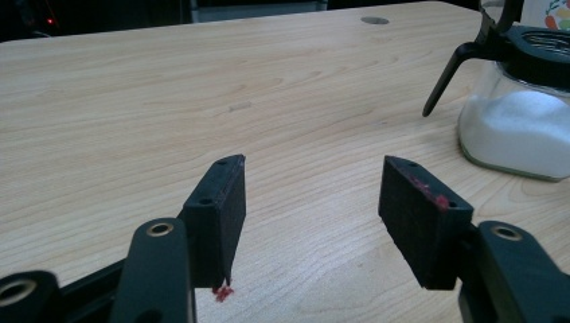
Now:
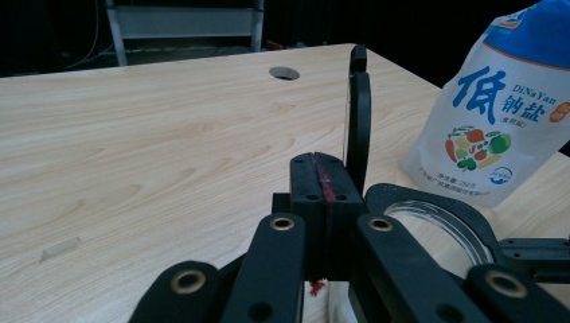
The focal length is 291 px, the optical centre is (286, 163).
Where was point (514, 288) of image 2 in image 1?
on the gripper
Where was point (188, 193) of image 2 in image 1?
[321, 83]
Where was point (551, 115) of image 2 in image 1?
out of view
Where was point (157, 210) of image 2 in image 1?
[301, 91]
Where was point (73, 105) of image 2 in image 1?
[214, 39]
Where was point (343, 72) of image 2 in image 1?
[428, 18]
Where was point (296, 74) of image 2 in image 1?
[385, 21]
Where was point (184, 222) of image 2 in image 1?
[324, 97]
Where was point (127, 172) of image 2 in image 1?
[269, 72]
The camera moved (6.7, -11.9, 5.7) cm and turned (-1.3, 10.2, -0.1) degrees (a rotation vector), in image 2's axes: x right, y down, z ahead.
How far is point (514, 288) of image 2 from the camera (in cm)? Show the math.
Same point in image 1: it moves with the camera, so can't triangulate
Depth ≈ 5.3 cm
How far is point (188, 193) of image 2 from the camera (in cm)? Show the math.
Same point in image 1: (321, 83)
Lens distortion: small
Without the rotation = (321, 83) rotated by (1.3, -10.2, 0.1) degrees = (269, 76)
Disparity in y = 76 − 193 = -117 px
Pixels from centre = 76 − 163 = -87 px
Depth = (focal length × move down − pixels from centre × move ahead) ÷ disparity = (291 × (-11.9) − (-87) × 5.7) ÷ (-117) = (-3462.9 − (-495.9)) ÷ (-117) = -2967 ÷ (-117) = 25.4 cm
